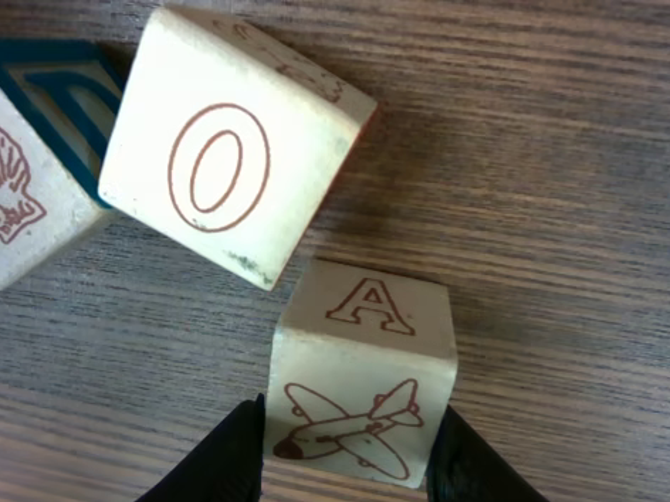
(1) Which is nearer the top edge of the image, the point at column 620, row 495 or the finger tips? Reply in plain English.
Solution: The finger tips are nearer the top of the image than the point at column 620, row 495.
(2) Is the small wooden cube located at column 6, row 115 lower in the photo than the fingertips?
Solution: No.
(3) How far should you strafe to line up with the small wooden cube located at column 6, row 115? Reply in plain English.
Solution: My estimate is 5 centimeters left.
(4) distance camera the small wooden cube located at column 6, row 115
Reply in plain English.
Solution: About 7 centimeters from the camera.
